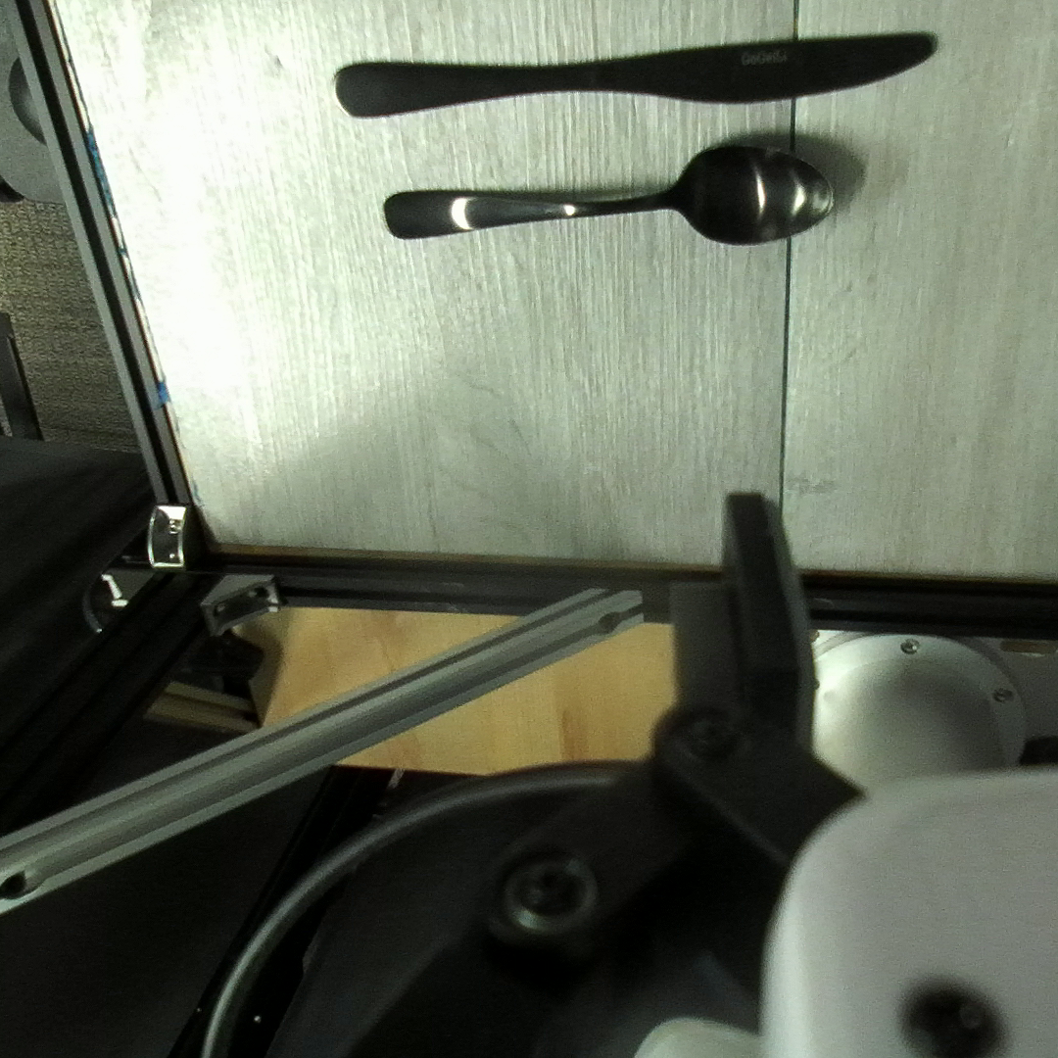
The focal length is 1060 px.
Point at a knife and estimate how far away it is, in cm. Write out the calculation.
Position in the image: (762, 72)
Opposite edges: (337, 94), (919, 63)
Span in pixels = √((919 − 337)² + (94 − 63)²) = 583 px
Actual span ≈ 23.7 cm
Depth = focal length × actual span / span in pixels = 1060 × 23.7 / 583 = 43.1 cm
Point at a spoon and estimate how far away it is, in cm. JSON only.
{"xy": [749, 192], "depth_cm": 42.3}
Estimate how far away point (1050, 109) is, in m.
0.409
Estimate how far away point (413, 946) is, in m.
0.863
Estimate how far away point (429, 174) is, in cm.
45.7
